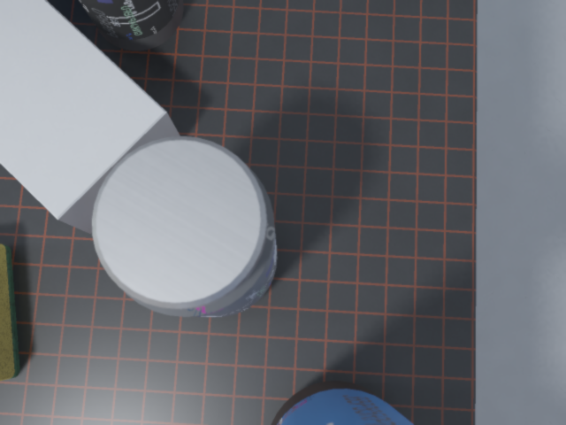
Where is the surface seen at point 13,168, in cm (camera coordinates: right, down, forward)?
(-13.1, -2.1, 30.1)

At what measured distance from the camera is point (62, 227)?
35.0cm

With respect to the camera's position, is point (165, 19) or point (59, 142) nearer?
point (59, 142)

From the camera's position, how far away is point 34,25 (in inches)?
12.35

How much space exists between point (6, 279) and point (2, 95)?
0.325 feet

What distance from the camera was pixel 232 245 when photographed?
208mm

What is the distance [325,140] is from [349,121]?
0.059 ft

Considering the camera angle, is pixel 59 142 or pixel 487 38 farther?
pixel 487 38

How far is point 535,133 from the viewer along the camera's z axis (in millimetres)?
1042

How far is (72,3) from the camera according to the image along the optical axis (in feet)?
1.22

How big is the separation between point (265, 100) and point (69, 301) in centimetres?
15.9

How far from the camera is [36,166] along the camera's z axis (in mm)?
301

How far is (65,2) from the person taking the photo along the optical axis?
1.223 ft

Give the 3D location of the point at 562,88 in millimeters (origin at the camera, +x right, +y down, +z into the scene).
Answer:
(477, -211, 1055)

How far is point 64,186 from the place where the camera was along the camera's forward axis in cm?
30.0

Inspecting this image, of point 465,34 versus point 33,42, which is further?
point 465,34

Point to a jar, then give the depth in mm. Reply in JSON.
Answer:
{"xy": [186, 228], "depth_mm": 209}

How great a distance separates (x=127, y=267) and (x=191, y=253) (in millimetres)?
22
